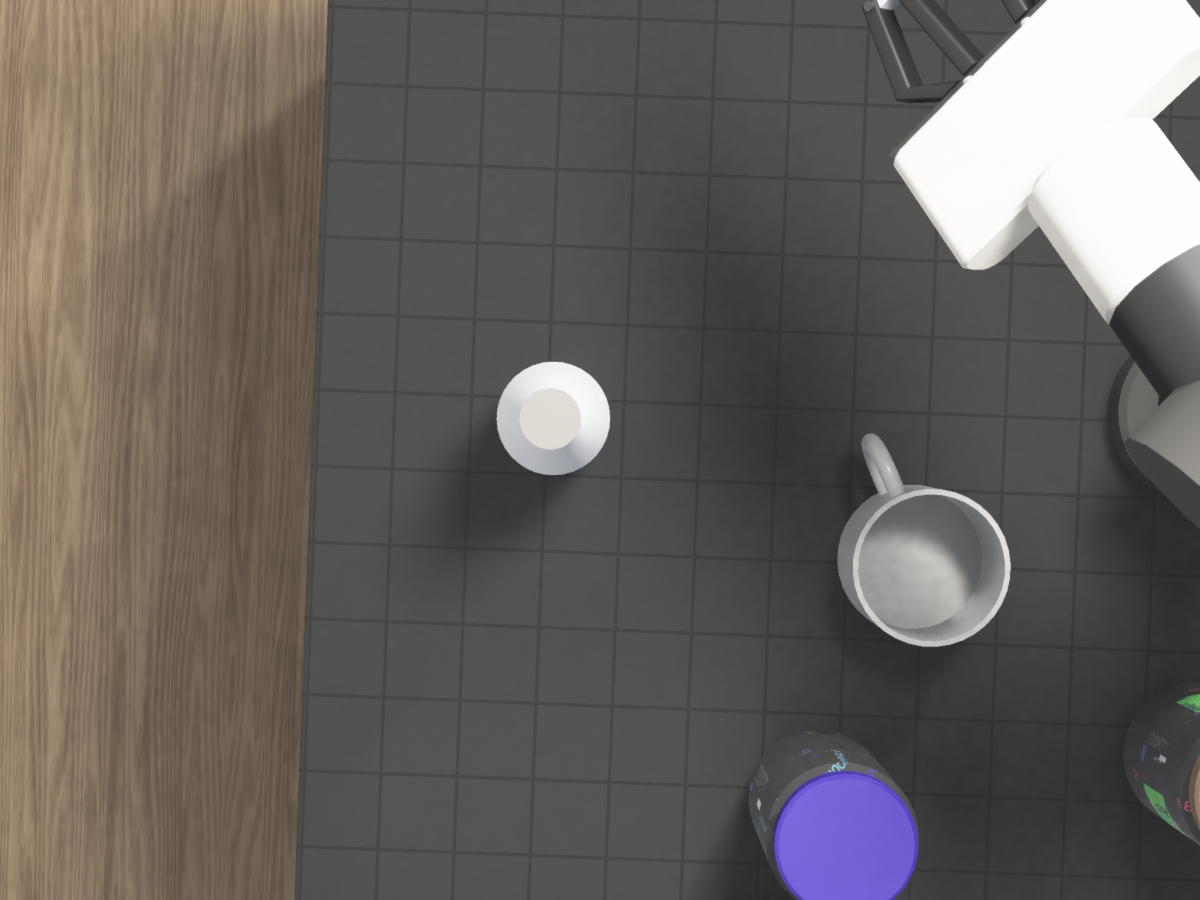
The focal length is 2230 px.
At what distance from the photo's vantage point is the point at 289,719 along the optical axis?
2185 mm

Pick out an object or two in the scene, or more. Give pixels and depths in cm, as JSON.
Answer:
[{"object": "mug", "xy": [921, 558], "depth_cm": 131.8}, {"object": "jar", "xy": [832, 819], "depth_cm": 117.1}]

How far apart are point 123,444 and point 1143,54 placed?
4.904ft

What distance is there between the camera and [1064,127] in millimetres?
877

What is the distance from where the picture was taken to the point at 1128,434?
4.223 ft

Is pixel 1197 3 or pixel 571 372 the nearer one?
pixel 571 372

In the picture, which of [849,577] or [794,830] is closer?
[794,830]

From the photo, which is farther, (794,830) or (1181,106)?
(1181,106)

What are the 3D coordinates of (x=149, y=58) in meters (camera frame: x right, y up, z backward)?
(-0.439, 0.381, -2.174)

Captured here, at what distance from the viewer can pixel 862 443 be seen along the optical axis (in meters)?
1.280

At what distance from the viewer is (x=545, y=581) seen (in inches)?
52.02

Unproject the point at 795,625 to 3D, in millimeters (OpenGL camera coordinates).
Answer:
(116, -104, -1322)

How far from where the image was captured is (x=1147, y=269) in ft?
2.752

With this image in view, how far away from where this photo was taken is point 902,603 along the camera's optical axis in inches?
51.91

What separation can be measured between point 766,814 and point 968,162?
436 mm

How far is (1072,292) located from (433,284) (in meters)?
0.378

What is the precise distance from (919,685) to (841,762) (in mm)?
149

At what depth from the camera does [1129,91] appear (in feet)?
2.814
